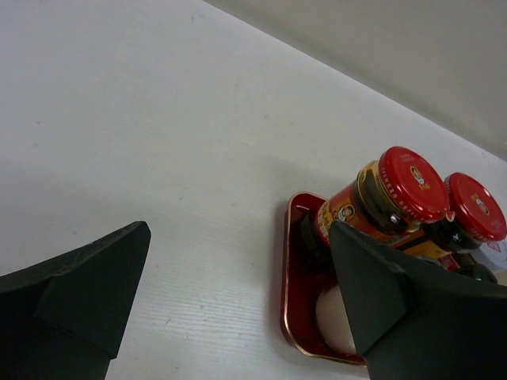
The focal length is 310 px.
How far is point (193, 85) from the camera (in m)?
0.380
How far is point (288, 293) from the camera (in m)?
0.288
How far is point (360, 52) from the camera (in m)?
0.572
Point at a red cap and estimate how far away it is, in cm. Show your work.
Position in the image: (479, 214)
Opposite edges: (452, 174), (497, 241)
Size in the image = sqrt((497 - 452)^2 + (241 - 174)^2) = 81 px
Real size ≈ 6.3 cm
Distance = focal length * real size / size in the image = 310 * 6.3 / 81 = 24.1 cm
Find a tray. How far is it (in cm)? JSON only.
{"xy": [303, 284], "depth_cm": 30.1}
